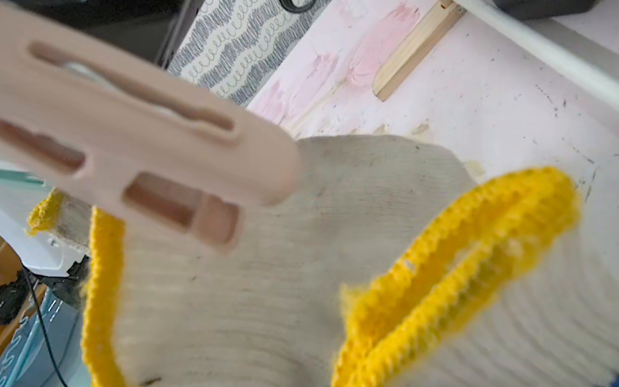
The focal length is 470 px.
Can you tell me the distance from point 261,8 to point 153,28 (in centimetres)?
67.8

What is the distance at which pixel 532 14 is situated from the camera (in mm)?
317

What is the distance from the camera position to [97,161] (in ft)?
0.212

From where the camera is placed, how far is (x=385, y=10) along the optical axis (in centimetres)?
54.0

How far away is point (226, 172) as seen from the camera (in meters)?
0.066

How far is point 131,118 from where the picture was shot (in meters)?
0.062

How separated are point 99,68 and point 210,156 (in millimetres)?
18

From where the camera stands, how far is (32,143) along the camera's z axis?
67mm

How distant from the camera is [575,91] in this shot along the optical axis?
0.897ft

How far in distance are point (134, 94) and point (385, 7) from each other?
1.735 ft

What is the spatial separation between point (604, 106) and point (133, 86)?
0.891 ft

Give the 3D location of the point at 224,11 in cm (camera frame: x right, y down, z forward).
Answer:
(-13.3, -27.3, 73.6)

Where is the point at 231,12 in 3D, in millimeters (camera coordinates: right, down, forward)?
(-124, -273, 739)

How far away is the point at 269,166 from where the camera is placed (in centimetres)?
6.9

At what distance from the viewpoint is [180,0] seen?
0.375ft

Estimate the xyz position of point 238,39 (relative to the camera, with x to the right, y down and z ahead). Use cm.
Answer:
(-11.6, -23.9, 76.3)

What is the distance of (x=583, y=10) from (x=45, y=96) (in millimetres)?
333

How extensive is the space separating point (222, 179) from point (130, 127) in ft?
0.044
